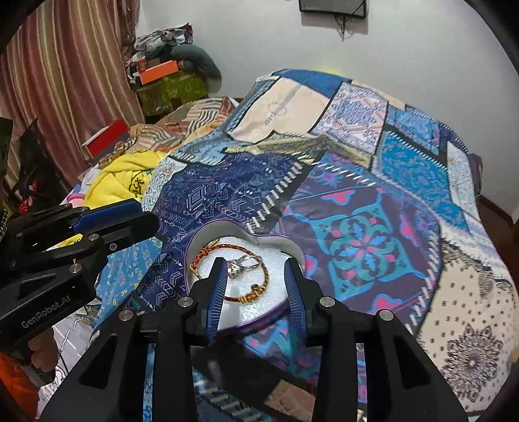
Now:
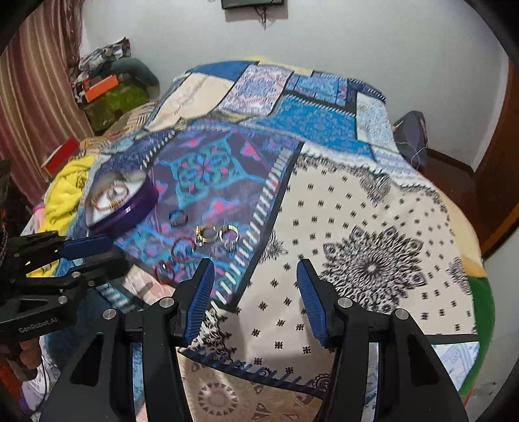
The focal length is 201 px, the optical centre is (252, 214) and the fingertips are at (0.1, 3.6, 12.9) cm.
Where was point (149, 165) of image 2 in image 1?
[273, 212]
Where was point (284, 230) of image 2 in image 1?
[428, 330]
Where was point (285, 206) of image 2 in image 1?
[434, 306]
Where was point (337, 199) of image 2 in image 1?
[464, 298]
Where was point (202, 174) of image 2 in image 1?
[364, 256]
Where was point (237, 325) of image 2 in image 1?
out of view
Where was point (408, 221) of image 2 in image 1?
[499, 323]
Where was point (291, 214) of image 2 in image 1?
[435, 314]
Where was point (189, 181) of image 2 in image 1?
[347, 261]
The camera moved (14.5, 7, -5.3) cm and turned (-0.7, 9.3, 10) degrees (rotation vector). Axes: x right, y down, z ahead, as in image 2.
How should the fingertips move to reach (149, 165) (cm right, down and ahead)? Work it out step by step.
In image 1: (273, 212)
Lens distortion: too large to triangulate
Estimated depth ≈ 26.8 cm
Right of the camera ≈ -15.6 cm
Down from the camera ≈ -7.5 cm
Offset = (right, down, depth) - fingertips = (-15.6, -7.5, 26.8) - (0.1, 3.6, 12.9) = (-15.7, -11.1, 13.9) cm
Would the fingertips close on that exact spot? no
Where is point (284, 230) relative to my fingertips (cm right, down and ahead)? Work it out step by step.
In image 1: (428, 330)
Lens distortion: too large to triangulate
Estimated depth ≈ 20.1 cm
Right of the camera = (x - centre x) · depth / focal length = (284 - 252) · 20.1 / 201 = 3.2 cm
Down from the camera = (y - centre y) · depth / focal length = (230 - 214) · 20.1 / 201 = 1.6 cm
Offset = (right, down, depth) - fingertips = (3.2, 1.6, 20.1) - (0.1, 3.6, 12.9) = (3.1, -2.0, 7.2) cm
Would the fingertips close on that exact spot? no
